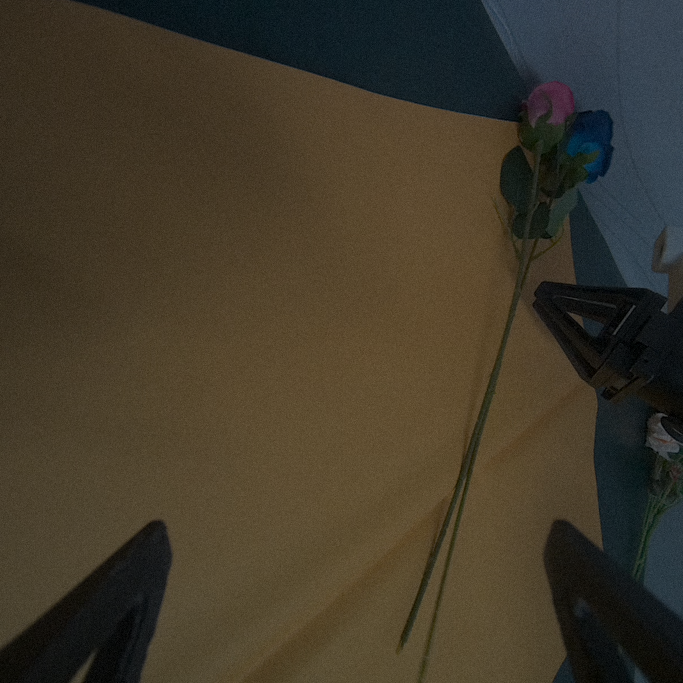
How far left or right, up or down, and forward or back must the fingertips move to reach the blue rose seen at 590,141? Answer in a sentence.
The fingertips will meet the blue rose seen at 590,141 after a gripper-frame move of 21.2 centimeters right, 7.6 centimeters up and 31.3 centimeters forward.
